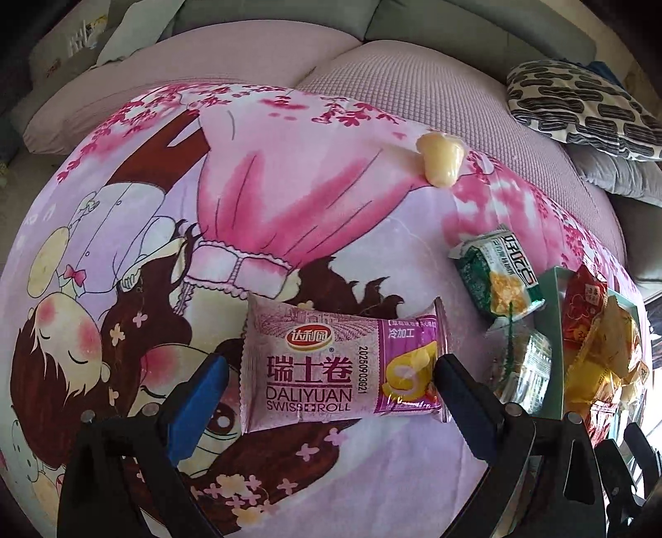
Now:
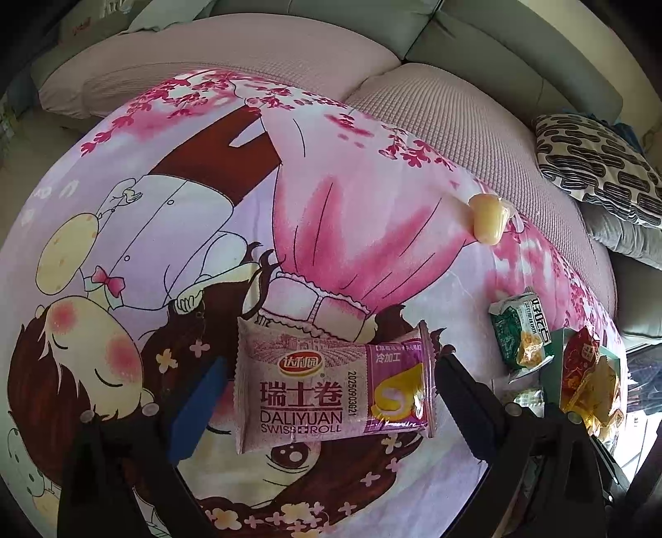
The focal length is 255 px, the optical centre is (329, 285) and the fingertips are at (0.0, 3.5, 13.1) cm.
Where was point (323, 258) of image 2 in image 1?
[242, 222]
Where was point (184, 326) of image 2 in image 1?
[128, 301]
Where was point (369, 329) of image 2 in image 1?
[291, 284]
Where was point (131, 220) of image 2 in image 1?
[91, 224]
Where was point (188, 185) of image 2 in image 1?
[132, 186]
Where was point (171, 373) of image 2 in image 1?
[121, 345]
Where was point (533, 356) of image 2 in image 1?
[514, 302]
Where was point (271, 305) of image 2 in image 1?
[195, 272]
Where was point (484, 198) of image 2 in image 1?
[428, 138]
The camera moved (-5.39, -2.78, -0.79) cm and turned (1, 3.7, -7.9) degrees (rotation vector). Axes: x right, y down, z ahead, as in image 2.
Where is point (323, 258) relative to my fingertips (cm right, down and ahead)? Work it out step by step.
In image 1: (242, 222)
Lens distortion: small
Corrected for the turn = (242, 222) rotated by (-1, -3.7, 7.9) degrees = (233, 213)
Parallax in x = 233 - 323 = -90 px
Pixels from centre = 233 - 329 = -96 px
Depth = (focal length * move right - pixels from centre * move ahead) / parallax = (255 * (-5.39) - (-96) * (-0.79)) / (-90) = (-1374.45 - 75.84) / (-90) = -1450.29 / (-90) = 16.1 cm
Right of the camera = (x - centre x) * depth / focal length = (323 - 329) * 16.1 / 255 = -0.4 cm
Down from the camera = (y - centre y) * depth / focal length = (258 - 285) * 16.1 / 255 = -1.7 cm
Offset = (right, down, depth) - fingertips = (-0.4, -1.7, 16.1) - (0.0, 3.5, 13.1) = (-0.4, -5.2, 3.0) cm
Between the fingers? no
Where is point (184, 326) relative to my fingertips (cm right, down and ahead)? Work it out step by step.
In image 1: (128, 301)
Lens distortion: too large to triangulate
Depth by eye: about 12.0 cm
Right of the camera: about -7.8 cm
Down from the camera: about 2.2 cm
Offset = (right, down, depth) - fingertips = (-7.8, 2.2, 12.0) - (0.0, 3.5, 13.1) = (-7.8, -1.3, -1.1) cm
Between the fingers? no
